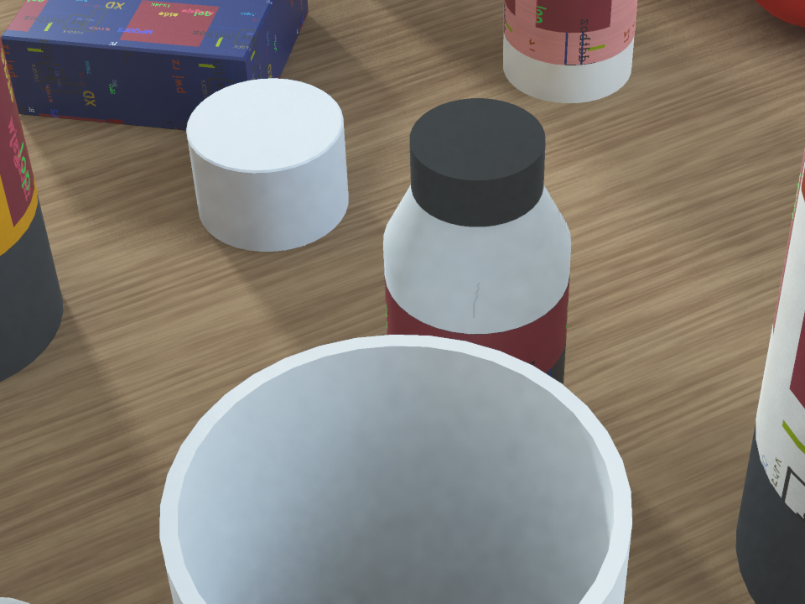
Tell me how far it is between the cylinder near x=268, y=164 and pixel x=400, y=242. About 0.101 m.
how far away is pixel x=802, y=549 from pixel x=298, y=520 About 0.111 m.
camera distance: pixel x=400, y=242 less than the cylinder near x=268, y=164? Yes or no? Yes.
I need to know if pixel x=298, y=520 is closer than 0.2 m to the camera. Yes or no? No.
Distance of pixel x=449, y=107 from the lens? About 0.358 m.
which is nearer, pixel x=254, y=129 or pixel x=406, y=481 Pixel x=406, y=481.
